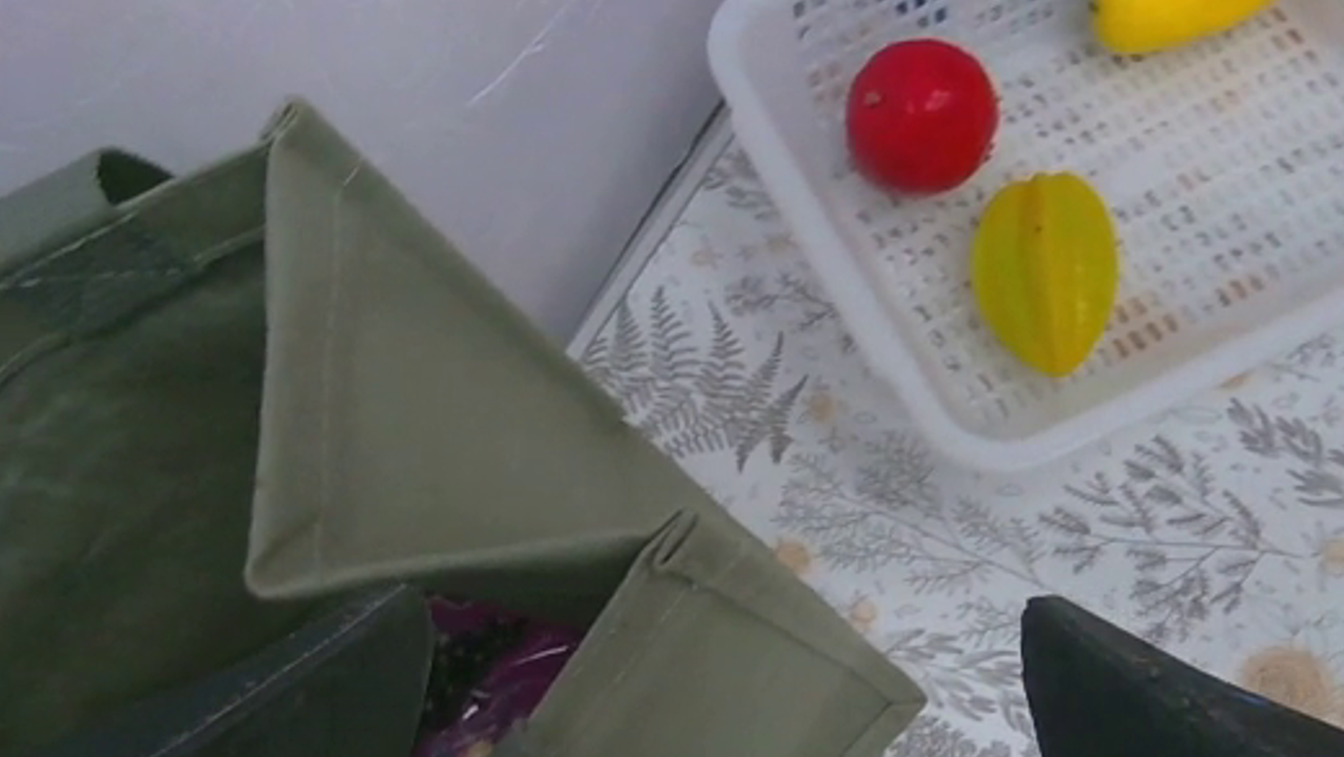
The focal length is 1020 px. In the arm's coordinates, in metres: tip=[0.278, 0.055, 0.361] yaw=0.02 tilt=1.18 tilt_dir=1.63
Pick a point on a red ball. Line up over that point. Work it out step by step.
Red ball: pixel (921, 114)
Spot straight below the gripper: (798, 747)
Gap right in the image ≈ 0.064 m
Gap up in the image ≈ 0.282 m
Image right, in the arm's axes = (cos(yaw), sin(yaw)) = (cos(0.02), sin(0.02)) = (1.000, 0.020)
Image up, in the arm's axes = (-sin(yaw), cos(yaw)) = (-0.020, 1.000)
Move = gap right × image right + gap up × image up = 0.064 × (1.000, 0.020) + 0.282 × (-0.020, 1.000) = (0.058, 0.283) m
New position = tip + move = (0.278, 0.055) + (0.058, 0.283) = (0.336, 0.338) m
Length of the move = √(0.058² + 0.283²) = 0.289 m
Lined up before moving (within 0.02 m)? 0.289 ≥ 0.02, so no
